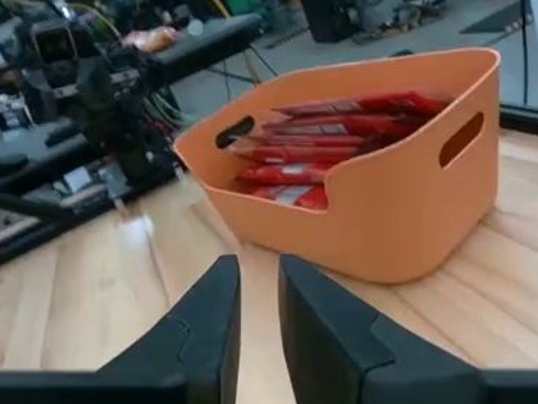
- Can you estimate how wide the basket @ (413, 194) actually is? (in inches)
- Somewhere near 9 in.
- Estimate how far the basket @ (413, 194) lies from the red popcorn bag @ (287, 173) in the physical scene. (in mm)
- They're about 148 mm apart.
